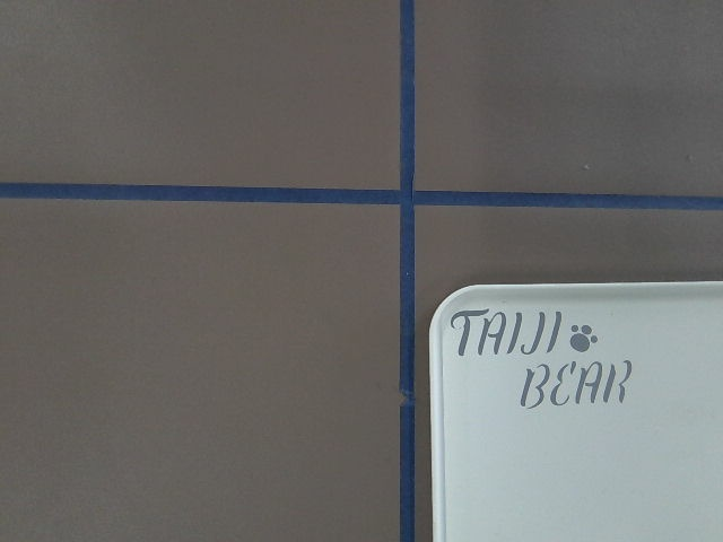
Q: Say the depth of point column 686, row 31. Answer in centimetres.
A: 38 centimetres
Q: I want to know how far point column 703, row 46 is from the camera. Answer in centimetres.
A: 38 centimetres
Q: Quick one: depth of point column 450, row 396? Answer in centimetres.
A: 35 centimetres
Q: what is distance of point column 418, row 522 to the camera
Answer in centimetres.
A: 35 centimetres
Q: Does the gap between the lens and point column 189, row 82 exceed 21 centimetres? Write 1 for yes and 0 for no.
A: 1
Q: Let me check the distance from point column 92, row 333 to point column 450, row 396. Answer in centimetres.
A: 24 centimetres
